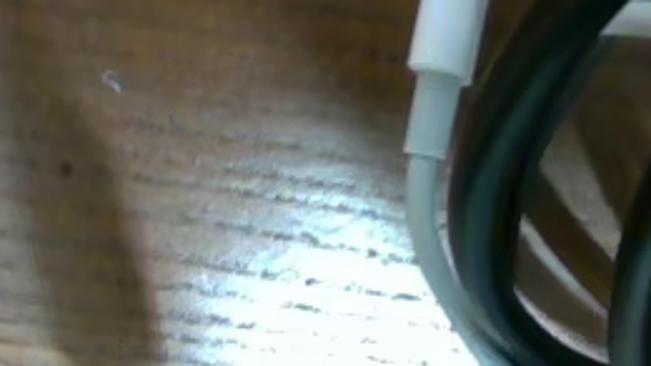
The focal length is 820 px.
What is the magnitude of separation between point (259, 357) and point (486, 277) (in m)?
0.033

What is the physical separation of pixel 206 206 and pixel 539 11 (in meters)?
0.045

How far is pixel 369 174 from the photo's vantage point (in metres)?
0.097

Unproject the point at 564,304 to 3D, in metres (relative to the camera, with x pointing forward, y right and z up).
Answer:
(0.102, 0.031, -0.016)

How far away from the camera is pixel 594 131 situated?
93 millimetres

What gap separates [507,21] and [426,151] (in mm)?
17

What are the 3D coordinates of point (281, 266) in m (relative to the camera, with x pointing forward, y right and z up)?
(0.102, -0.005, -0.010)

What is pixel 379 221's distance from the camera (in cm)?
9.9

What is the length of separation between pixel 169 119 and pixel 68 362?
0.036 meters

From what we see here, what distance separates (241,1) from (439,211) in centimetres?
3.3

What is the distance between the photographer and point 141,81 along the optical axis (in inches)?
3.73

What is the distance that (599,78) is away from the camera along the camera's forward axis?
91 millimetres

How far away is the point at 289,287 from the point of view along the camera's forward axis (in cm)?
10.3

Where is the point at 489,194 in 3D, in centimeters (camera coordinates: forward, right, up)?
(8.8, 1.8, -0.1)

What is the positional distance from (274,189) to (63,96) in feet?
0.084

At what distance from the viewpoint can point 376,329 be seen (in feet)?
0.344

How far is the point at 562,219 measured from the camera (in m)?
0.098

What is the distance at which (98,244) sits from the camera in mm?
103
